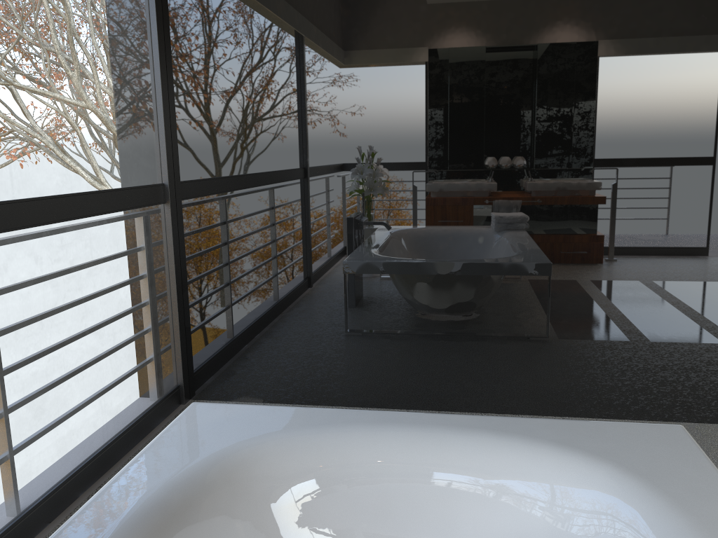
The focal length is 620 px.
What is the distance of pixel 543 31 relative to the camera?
2.56 meters

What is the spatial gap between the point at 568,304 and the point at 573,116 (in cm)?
81

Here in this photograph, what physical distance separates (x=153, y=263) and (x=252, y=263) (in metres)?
3.79

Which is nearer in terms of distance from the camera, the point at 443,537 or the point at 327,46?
the point at 443,537

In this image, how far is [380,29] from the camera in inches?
105

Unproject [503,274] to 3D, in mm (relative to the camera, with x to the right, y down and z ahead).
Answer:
(642, 54, 2758)

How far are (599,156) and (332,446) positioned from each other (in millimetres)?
1755

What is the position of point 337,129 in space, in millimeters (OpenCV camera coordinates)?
(-95, -591, 2762)

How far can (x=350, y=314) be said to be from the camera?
290cm

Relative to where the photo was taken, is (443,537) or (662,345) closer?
(443,537)

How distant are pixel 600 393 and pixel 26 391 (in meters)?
2.83

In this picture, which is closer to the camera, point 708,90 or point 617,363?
point 708,90

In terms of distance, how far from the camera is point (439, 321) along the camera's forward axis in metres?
2.84

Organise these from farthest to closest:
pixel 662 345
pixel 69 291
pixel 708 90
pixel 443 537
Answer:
1. pixel 69 291
2. pixel 662 345
3. pixel 708 90
4. pixel 443 537

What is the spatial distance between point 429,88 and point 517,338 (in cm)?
117

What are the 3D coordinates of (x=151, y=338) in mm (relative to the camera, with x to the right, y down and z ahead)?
(-2071, 759, 6214)

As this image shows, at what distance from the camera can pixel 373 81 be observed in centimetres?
270

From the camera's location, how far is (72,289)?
3.63 m

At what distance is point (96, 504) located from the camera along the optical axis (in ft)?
4.19

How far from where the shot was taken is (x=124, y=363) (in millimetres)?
4066

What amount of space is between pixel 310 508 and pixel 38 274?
260cm

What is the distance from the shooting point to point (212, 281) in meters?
2.99

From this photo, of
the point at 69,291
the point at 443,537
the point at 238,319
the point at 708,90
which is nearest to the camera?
the point at 443,537
